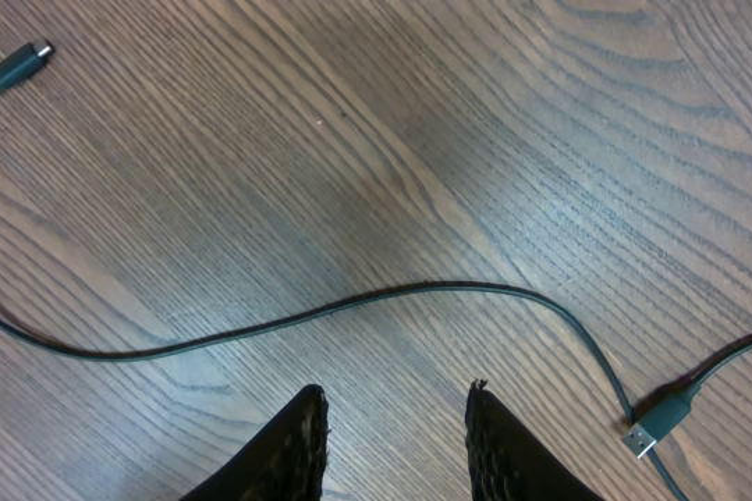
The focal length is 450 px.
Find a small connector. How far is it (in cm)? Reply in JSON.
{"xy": [656, 423], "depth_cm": 23.3}
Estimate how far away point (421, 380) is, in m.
0.247
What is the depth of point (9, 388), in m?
0.260
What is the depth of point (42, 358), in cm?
25.5
